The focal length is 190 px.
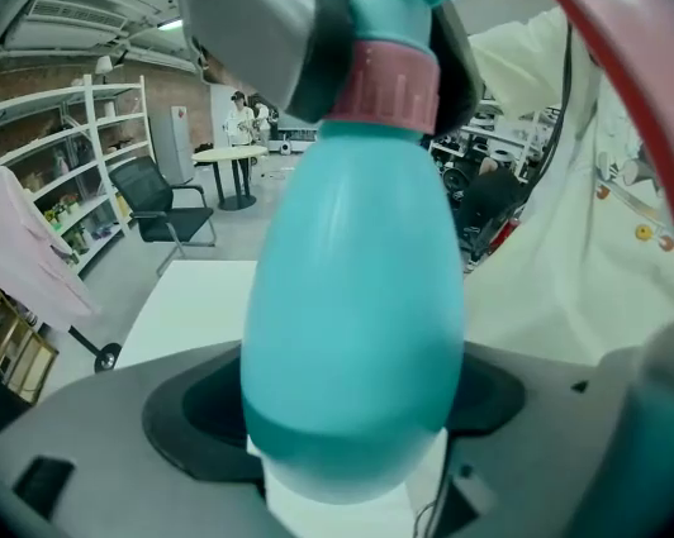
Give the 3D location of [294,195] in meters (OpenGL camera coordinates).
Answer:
(-0.015, 0.026, -0.064)

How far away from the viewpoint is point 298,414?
0.057 m

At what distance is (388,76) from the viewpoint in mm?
45

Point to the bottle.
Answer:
[355, 304]

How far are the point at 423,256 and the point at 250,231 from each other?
8.007 feet

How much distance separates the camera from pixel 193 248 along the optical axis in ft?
6.040

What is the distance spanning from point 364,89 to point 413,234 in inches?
2.07

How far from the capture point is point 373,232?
54 millimetres

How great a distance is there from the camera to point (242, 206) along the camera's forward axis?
253.6 centimetres

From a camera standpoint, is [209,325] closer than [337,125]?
No

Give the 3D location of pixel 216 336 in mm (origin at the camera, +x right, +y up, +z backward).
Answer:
(-280, -162, -401)

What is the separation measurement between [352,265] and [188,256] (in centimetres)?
232.1

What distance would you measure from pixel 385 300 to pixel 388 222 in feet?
0.075

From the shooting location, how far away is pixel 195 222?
4.441 feet

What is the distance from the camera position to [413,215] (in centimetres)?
5.5

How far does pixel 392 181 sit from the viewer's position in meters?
0.054

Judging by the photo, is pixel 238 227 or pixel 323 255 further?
pixel 238 227

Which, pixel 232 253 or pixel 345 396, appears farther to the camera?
pixel 232 253
